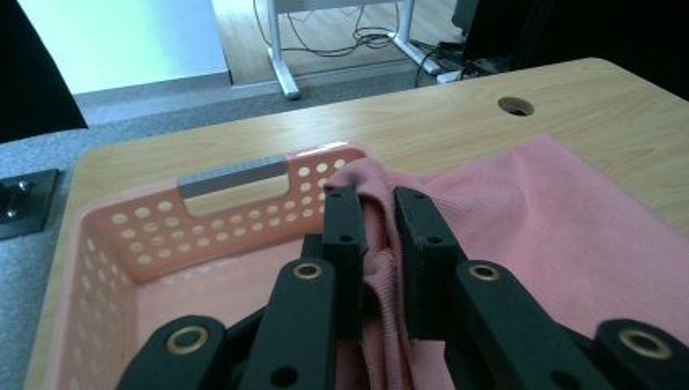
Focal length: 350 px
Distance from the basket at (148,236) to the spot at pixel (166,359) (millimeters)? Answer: 242 mm
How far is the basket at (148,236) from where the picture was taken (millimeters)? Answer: 263 mm
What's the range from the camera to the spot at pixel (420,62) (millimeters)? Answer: 1868 mm
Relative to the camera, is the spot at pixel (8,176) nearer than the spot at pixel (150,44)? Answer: Yes
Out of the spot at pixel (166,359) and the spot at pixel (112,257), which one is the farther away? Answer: The spot at pixel (112,257)
